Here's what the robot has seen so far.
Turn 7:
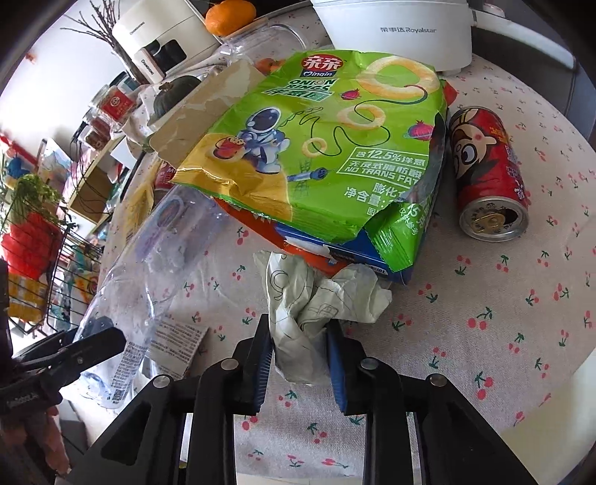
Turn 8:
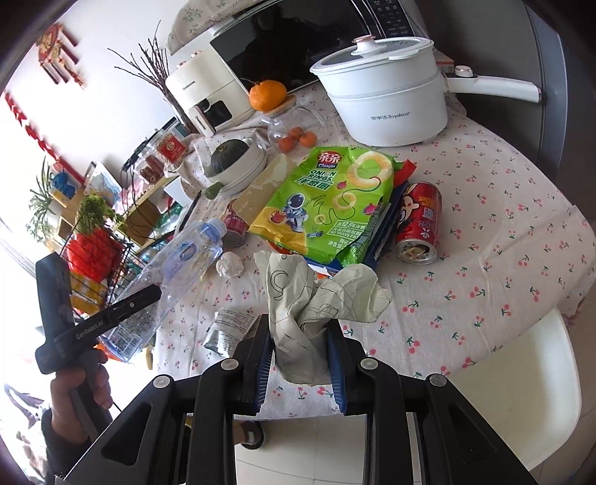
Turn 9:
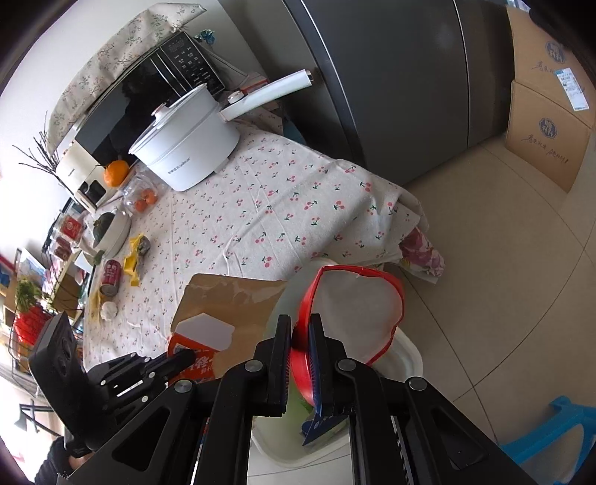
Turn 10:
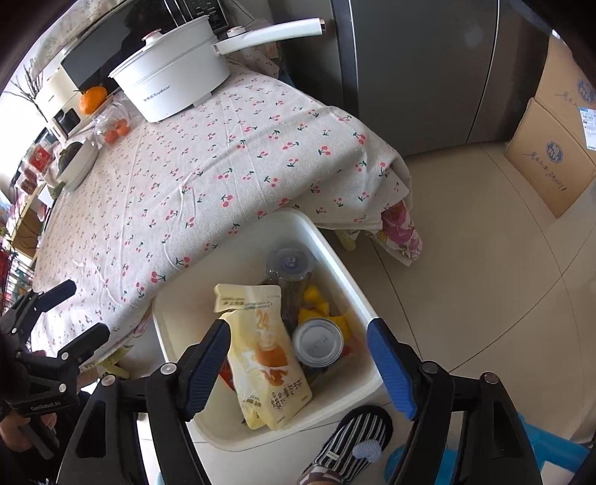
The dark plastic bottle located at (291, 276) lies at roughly 0.280 m from the camera.
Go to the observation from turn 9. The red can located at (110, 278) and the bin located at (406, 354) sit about 0.619 m from each other.
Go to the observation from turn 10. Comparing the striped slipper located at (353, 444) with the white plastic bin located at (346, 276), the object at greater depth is the striped slipper.
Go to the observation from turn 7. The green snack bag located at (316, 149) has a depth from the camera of 0.112 m.
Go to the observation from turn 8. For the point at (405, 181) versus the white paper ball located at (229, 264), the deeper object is the white paper ball located at (229, 264).
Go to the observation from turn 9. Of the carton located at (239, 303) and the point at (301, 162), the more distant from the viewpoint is the point at (301, 162).
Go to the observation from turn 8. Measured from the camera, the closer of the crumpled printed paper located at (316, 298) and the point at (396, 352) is the crumpled printed paper located at (316, 298).
